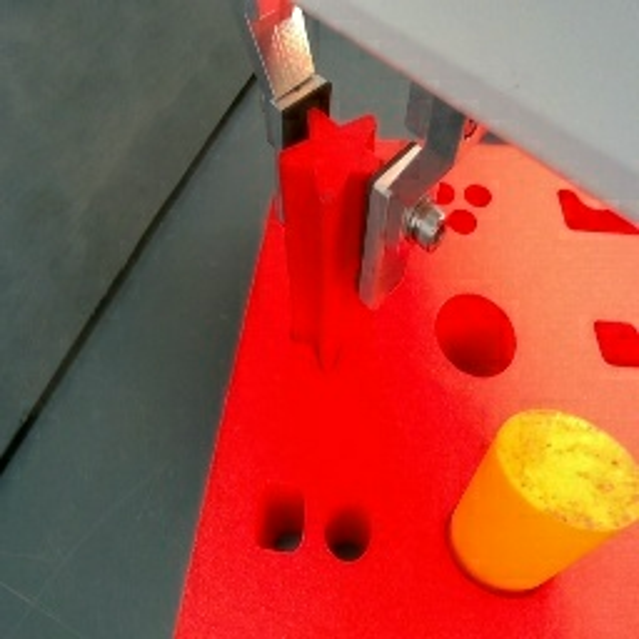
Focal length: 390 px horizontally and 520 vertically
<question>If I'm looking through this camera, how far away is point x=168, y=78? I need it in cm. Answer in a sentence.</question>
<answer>Point x=168, y=78 appears at a camera distance of 32.0 centimetres.</answer>
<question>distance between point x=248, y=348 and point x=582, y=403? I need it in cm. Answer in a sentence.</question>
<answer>The distance of point x=248, y=348 from point x=582, y=403 is about 14.8 centimetres.</answer>
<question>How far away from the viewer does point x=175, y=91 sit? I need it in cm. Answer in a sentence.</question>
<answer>The estimated depth of point x=175, y=91 from the camera is 32.4 centimetres.</answer>
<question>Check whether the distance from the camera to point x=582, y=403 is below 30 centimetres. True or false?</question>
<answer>true</answer>
